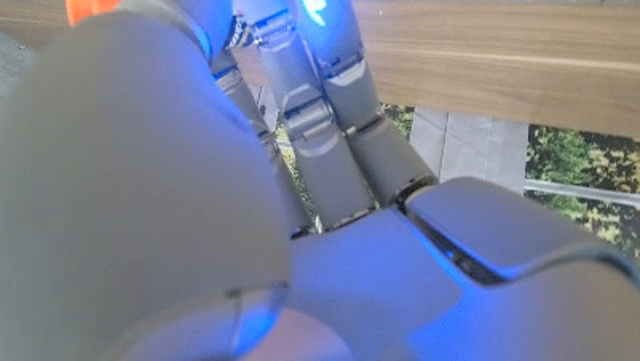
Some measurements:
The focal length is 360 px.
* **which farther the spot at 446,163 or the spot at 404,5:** The spot at 446,163
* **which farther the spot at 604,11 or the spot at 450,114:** The spot at 450,114
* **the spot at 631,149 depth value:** 468 mm
